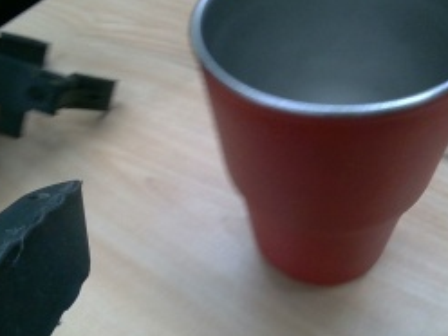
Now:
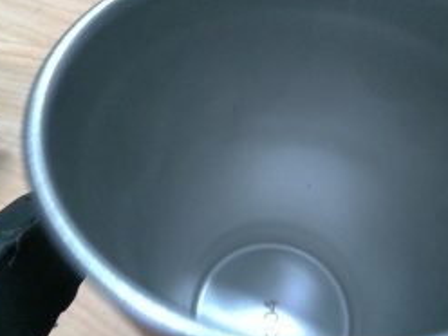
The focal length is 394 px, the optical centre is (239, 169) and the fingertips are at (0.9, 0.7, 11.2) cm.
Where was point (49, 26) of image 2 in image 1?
[152, 10]
